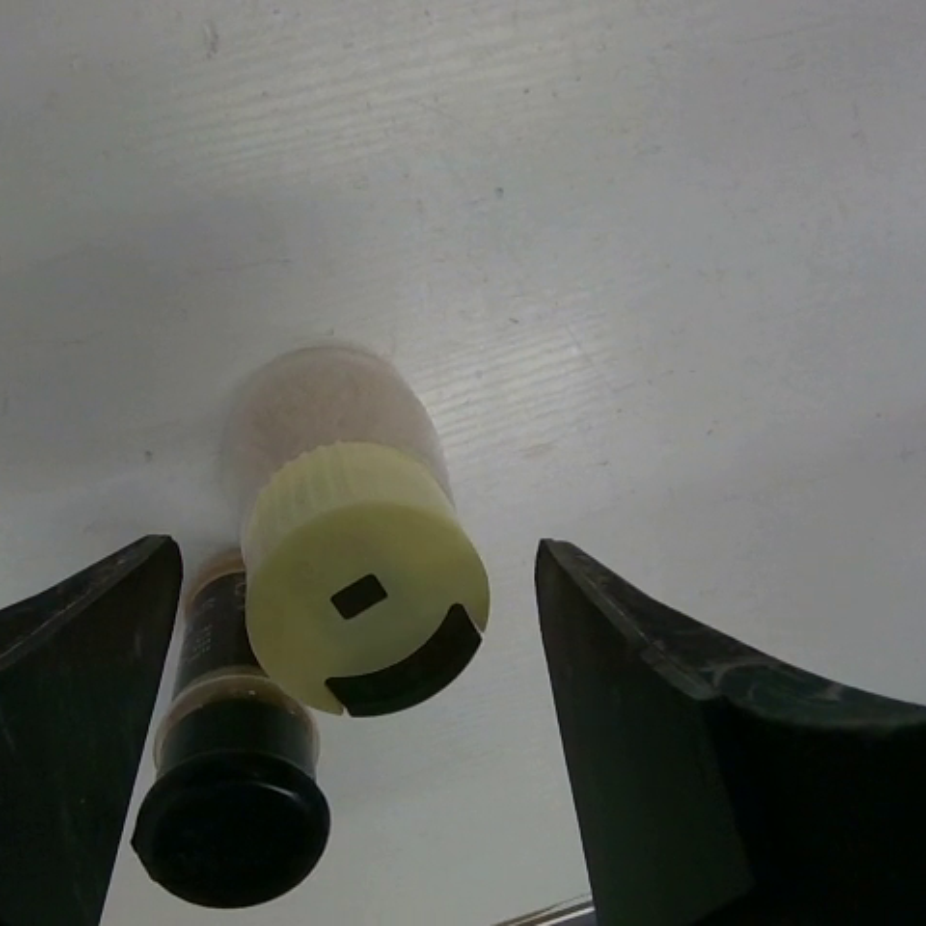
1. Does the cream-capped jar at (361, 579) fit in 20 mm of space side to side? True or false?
False
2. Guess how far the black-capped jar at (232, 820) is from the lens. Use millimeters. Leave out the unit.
157
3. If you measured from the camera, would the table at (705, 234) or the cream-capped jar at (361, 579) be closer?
cream-capped jar
